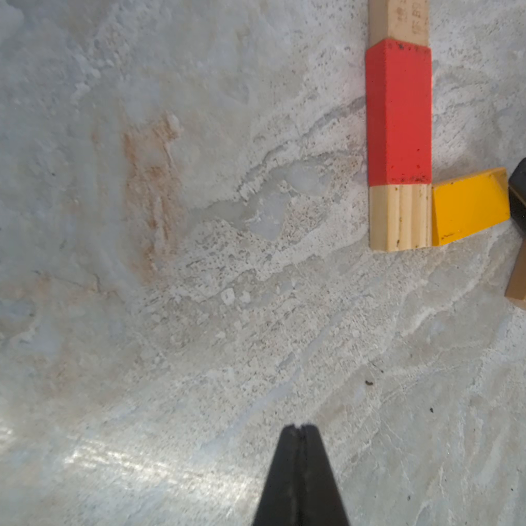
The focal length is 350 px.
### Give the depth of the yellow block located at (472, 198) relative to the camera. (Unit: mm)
Roughly 188 mm from the viewpoint.

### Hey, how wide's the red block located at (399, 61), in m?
Close to 0.032 m.

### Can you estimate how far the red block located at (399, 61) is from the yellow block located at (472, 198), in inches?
Close to 3.1 in.

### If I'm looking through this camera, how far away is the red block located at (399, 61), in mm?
The depth is 159 mm.

